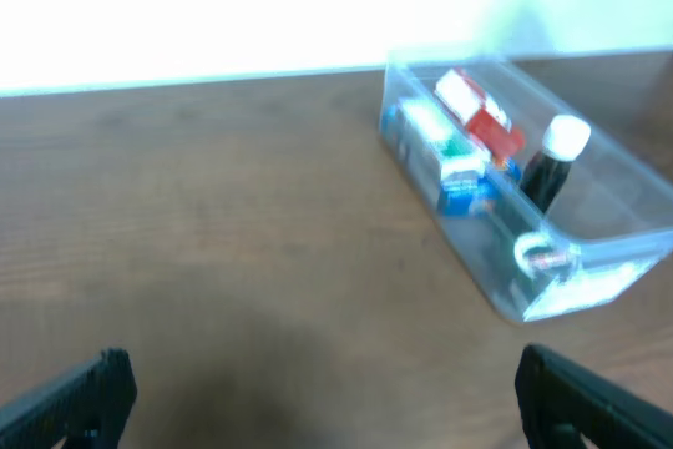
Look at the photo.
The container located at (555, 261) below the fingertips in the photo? no
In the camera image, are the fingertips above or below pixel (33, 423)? above
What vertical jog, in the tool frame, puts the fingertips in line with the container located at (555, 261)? 6.4 cm down
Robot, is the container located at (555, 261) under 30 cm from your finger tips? yes
